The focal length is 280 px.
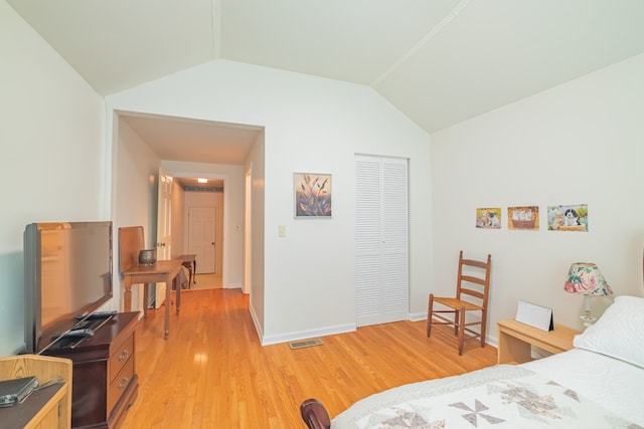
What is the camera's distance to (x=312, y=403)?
1.01 m

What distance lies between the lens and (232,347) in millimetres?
2713

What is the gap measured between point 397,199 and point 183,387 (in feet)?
9.29

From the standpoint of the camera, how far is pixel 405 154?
135 inches

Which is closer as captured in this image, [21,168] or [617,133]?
[21,168]

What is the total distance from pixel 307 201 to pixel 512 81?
2.12 m

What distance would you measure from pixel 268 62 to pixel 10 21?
183cm

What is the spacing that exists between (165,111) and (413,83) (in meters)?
2.47

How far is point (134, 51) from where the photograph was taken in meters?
2.03

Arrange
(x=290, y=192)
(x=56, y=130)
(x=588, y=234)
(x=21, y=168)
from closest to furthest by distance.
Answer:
1. (x=21, y=168)
2. (x=56, y=130)
3. (x=588, y=234)
4. (x=290, y=192)

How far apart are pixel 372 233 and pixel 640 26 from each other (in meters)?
2.51

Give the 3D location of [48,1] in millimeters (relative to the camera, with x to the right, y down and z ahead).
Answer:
(-1370, -1070, 1382)

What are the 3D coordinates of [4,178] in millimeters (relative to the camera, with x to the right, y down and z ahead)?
(-1500, -171, 1302)

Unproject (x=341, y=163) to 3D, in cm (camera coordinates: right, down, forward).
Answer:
(22, -58, 309)

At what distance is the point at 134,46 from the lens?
1.99 meters

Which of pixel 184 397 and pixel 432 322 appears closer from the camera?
pixel 184 397

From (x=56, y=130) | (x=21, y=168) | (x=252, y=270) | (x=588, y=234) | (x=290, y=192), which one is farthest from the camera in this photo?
(x=252, y=270)

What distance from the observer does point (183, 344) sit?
276 centimetres

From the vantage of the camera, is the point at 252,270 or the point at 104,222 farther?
the point at 252,270

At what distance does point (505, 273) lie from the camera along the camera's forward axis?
266 cm

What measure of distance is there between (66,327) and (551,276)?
11.2ft

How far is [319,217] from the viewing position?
2980mm

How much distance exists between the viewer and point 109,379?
1.53 m
